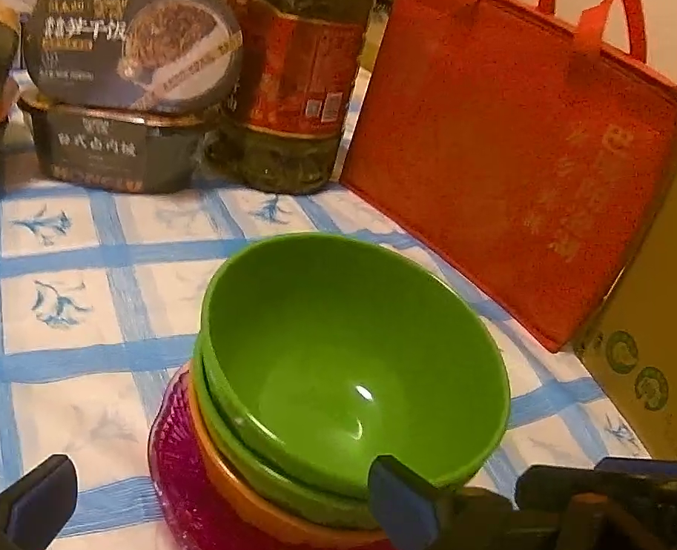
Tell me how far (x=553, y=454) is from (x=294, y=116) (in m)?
0.41

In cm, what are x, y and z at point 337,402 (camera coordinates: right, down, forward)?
(0.1, 7.0, 30.1)

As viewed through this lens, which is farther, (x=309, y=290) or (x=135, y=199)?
(x=135, y=199)

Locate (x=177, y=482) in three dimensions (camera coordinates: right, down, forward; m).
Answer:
(-0.079, 0.105, 0.256)

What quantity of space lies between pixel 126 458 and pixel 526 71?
453 millimetres

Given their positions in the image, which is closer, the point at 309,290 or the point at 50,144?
the point at 309,290

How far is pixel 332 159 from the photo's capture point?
63.1cm

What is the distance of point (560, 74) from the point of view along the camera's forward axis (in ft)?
1.45

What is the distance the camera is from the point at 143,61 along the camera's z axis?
46.9cm

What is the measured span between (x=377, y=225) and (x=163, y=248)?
0.24 meters

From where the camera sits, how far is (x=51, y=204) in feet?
1.56

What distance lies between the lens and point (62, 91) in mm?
459

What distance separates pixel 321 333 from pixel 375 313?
0.03m

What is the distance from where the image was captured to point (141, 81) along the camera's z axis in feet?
1.55

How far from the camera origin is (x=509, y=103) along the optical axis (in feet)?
1.60

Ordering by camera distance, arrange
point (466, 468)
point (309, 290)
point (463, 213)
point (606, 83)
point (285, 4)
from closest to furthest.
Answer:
point (466, 468) < point (309, 290) < point (606, 83) < point (285, 4) < point (463, 213)

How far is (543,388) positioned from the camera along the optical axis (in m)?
0.47

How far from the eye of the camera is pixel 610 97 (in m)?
0.42

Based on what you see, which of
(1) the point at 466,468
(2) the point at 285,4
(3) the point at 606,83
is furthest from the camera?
(2) the point at 285,4

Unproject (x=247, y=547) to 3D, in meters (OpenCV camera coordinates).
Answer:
(-0.041, 0.133, 0.245)

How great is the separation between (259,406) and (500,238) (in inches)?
13.71

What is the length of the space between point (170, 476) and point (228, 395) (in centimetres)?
9.2

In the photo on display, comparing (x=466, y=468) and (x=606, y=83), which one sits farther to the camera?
(x=606, y=83)
